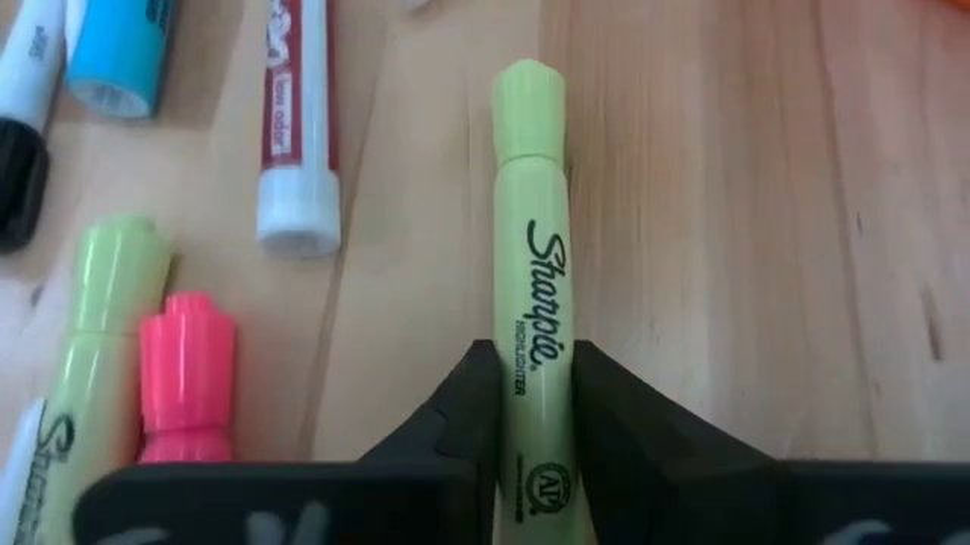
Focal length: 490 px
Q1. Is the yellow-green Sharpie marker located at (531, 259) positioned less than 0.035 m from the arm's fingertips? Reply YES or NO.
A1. YES

